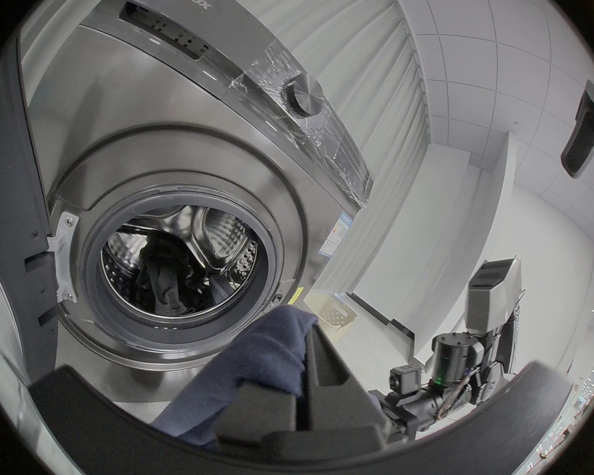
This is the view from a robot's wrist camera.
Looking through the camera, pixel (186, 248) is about 45.4 centimeters away.
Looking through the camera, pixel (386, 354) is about 127.3 centimeters away.
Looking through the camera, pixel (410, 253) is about 202.5 centimeters away.
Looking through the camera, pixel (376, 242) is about 211.6 centimeters away.
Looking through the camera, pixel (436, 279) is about 179.2 centimeters away.
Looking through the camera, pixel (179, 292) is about 41.8 centimeters away.
